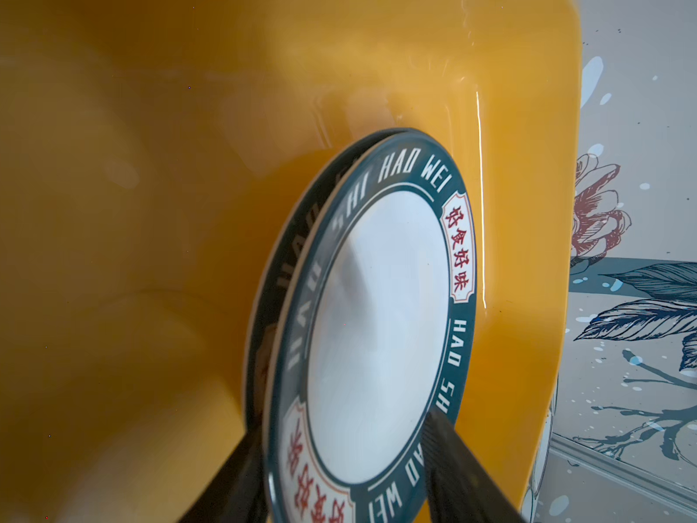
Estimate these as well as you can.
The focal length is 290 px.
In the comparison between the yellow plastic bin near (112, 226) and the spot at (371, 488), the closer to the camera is the yellow plastic bin near (112, 226).
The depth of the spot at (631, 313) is 55.3 cm.
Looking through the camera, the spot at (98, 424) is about 8.2 cm away.
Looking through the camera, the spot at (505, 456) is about 18.7 cm away.
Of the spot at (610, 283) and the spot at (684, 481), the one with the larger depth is the spot at (684, 481).
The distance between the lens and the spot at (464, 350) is 20.6 cm.
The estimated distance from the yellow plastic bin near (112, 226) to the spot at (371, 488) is 14.2 cm.
